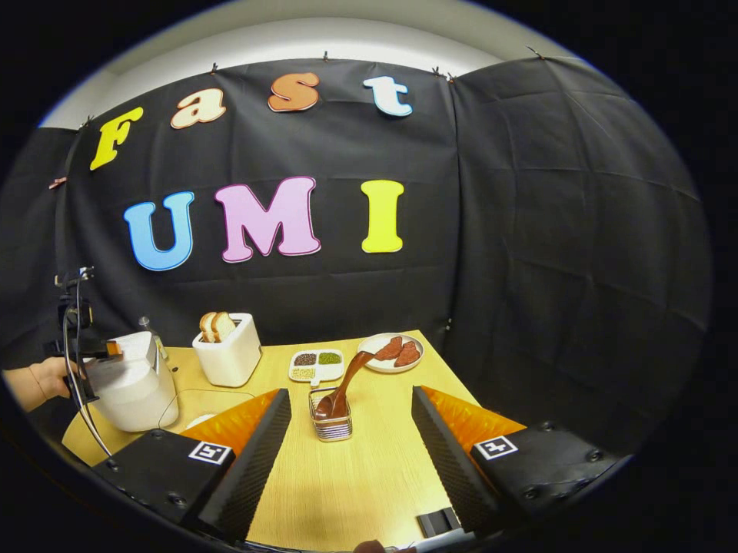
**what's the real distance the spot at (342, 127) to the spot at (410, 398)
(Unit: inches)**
40.6 in

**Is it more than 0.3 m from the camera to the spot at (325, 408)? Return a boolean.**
True

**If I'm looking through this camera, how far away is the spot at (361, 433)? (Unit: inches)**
16.1 in

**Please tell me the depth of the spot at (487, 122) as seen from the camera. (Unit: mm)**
763 mm

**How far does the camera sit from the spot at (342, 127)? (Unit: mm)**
794 mm

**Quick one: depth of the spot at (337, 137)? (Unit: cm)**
79.7 cm

